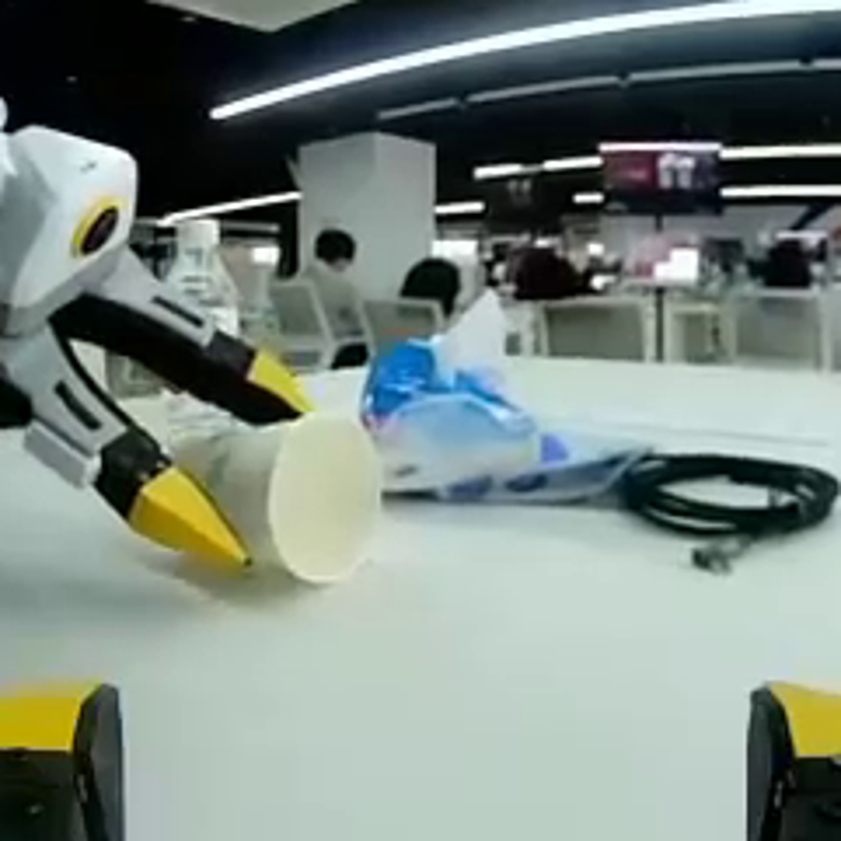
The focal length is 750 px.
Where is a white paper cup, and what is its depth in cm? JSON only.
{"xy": [294, 486], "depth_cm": 30.0}
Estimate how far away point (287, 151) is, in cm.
522.8
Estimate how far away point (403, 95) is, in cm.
516.2
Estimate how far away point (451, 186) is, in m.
5.425
